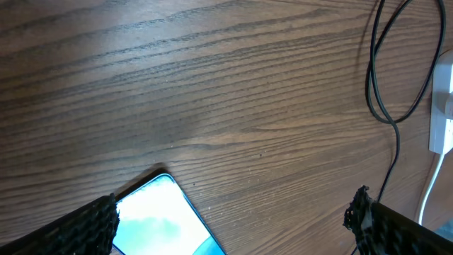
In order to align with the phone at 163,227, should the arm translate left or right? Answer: left
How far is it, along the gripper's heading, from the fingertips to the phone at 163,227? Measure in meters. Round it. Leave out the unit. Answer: 0.08
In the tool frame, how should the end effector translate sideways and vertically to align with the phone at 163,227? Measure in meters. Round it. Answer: left by 0.06, down by 0.11
